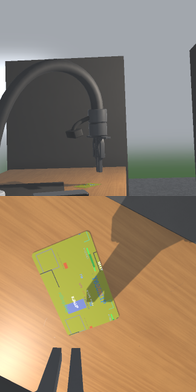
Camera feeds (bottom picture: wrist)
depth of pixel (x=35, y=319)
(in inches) 7 inches
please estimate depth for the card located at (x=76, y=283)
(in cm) 16 centimeters
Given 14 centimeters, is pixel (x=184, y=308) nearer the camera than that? No
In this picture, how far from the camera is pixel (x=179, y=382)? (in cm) 21 centimeters
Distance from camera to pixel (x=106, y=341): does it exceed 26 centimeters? No
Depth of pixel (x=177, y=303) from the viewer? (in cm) 18 centimeters
